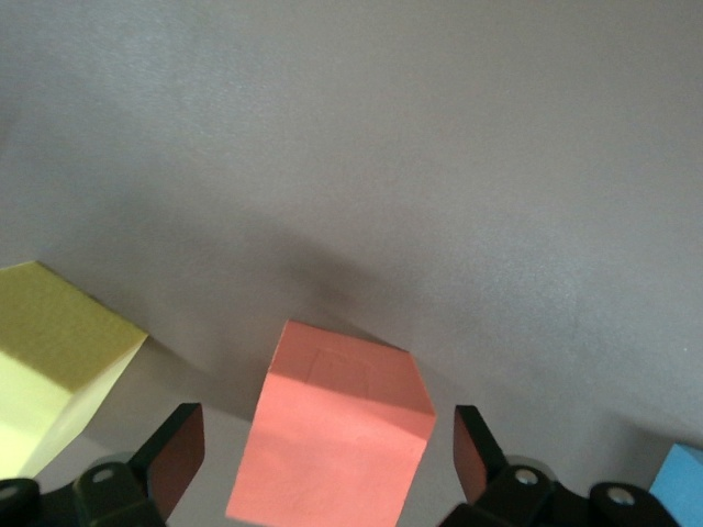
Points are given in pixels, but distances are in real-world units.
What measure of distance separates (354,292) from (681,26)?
183 mm

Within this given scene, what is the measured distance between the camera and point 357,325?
0.668 ft

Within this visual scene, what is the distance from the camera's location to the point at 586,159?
0.631ft

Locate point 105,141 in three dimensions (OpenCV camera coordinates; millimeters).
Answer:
(-107, -55, 182)

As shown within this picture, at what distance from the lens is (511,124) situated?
0.188m

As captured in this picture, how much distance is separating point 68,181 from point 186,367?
0.322ft

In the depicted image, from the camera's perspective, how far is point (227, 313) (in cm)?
20.0

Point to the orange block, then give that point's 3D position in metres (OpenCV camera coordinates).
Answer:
(335, 434), at (-0.007, 0.058, 0.148)

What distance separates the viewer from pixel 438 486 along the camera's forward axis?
0.224 m

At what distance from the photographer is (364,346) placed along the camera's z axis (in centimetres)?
19.7

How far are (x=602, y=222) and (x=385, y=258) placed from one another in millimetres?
104

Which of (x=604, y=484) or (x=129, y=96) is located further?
(x=129, y=96)

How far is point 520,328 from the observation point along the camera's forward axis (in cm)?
20.8

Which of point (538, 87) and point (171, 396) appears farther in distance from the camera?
point (171, 396)

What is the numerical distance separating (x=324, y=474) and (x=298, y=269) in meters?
0.088

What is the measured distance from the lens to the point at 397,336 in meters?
0.206

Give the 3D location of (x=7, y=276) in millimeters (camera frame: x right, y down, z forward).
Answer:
(-140, 3, 170)
